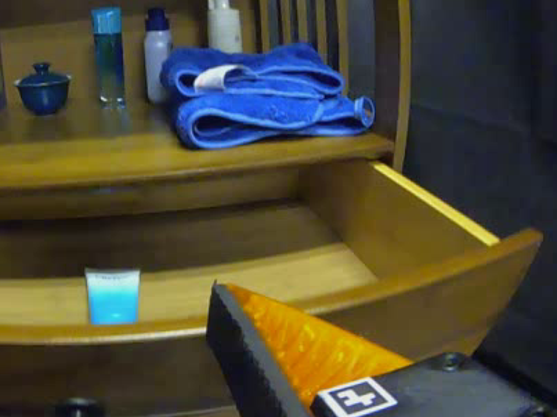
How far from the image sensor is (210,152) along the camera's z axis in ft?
1.224

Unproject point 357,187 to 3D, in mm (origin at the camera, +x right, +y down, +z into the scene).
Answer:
(75, -20, 425)

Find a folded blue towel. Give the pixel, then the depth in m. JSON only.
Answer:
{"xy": [261, 80], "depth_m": 0.396}

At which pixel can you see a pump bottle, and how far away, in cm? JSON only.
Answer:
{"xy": [221, 13], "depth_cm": 54.6}

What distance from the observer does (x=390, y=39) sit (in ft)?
1.199

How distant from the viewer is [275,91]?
1.275ft

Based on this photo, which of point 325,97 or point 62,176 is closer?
point 62,176

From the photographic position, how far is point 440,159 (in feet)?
3.190

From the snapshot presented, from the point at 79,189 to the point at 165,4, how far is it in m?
0.438

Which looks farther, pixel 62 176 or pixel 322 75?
pixel 322 75

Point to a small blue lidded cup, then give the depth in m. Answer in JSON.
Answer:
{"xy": [43, 90], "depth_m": 0.477}

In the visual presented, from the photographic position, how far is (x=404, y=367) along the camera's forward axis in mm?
97

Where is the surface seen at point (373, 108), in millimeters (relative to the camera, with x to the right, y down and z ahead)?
(95, -101, 417)

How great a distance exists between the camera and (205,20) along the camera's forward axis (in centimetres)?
63.1

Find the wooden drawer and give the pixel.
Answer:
(419, 279)

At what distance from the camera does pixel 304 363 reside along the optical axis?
11.1 centimetres

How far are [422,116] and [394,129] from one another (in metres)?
0.649

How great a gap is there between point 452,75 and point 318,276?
0.683 m

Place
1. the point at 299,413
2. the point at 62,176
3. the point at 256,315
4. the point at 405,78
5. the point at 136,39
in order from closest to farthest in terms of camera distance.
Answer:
the point at 299,413 < the point at 256,315 < the point at 62,176 < the point at 405,78 < the point at 136,39

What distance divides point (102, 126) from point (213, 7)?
0.251 metres

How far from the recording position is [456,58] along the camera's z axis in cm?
85.5

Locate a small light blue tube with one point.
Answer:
(112, 294)

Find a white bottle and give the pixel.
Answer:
[156,53]
